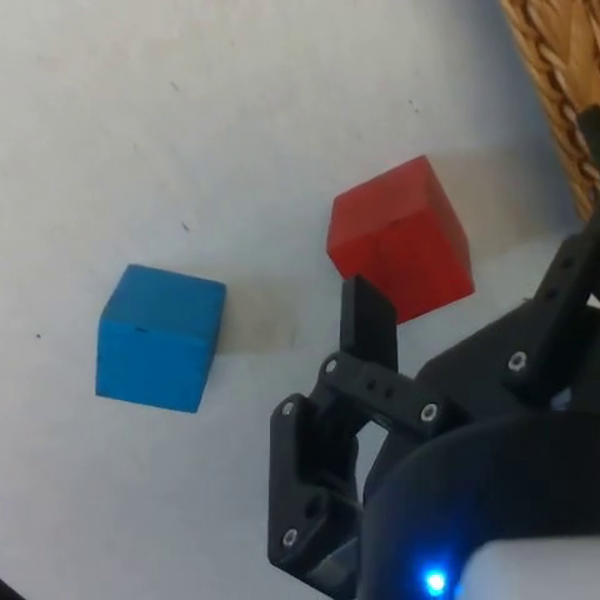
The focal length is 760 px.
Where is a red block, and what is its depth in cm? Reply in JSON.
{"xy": [396, 234], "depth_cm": 31.2}
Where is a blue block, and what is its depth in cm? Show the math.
Position in the image: (160, 319)
Endpoints: (143, 404), (170, 272)
Size in pixels = √((170 − 143)² + (404 − 272)²) = 135 px
True size ≈ 6.7 cm
Depth = focal length × true size / size in pixels = 760 × 6.7 / 135 = 37.7 cm
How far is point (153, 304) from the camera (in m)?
0.364
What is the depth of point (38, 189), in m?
0.364
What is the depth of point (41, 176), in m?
0.360
